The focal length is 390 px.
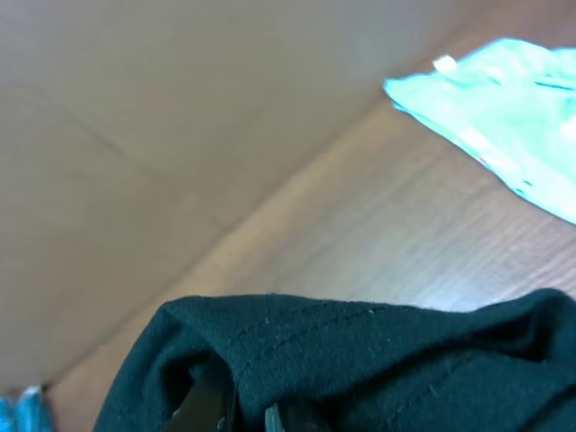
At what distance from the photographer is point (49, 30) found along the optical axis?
396 millimetres

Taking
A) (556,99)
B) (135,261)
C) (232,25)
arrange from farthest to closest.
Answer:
1. (135,261)
2. (556,99)
3. (232,25)

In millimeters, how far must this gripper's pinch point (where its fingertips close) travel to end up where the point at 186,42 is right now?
483

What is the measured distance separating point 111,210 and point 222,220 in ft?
0.679

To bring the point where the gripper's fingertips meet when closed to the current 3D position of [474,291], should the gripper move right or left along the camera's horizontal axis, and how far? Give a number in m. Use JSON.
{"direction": "right", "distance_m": 0.238}

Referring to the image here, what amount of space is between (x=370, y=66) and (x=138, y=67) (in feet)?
1.239

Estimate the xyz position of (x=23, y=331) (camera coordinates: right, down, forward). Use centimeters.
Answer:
(-48.2, 21.2, 66.1)

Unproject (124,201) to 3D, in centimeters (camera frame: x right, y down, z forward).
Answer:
(-25.8, -2.4, 59.0)

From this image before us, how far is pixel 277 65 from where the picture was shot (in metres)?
0.573

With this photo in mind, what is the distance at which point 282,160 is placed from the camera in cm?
69.9

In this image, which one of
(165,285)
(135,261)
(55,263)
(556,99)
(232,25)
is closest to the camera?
(232,25)

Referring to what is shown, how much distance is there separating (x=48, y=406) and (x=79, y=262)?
0.393 metres

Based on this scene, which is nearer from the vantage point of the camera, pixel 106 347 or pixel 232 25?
pixel 232 25

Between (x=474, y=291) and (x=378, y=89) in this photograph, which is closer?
(x=474, y=291)

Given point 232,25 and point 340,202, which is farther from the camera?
point 340,202

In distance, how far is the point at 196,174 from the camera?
62.7 centimetres

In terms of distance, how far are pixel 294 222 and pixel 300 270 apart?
0.092m

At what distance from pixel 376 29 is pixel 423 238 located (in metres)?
0.330

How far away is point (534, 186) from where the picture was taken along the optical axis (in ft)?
1.695

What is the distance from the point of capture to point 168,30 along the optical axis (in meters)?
0.464

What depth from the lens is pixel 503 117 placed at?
576 mm

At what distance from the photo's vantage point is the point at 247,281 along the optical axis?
0.675 meters

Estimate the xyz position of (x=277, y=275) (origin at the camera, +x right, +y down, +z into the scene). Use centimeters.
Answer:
(-1.8, 9.9, 65.1)

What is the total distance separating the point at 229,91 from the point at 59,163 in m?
0.258

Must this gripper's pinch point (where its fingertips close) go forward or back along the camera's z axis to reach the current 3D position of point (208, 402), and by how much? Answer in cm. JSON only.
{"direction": "back", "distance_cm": 3.4}

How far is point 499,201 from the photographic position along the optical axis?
0.536 meters

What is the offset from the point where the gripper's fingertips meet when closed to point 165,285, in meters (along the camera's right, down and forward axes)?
(-0.238, 0.104, 0.670)
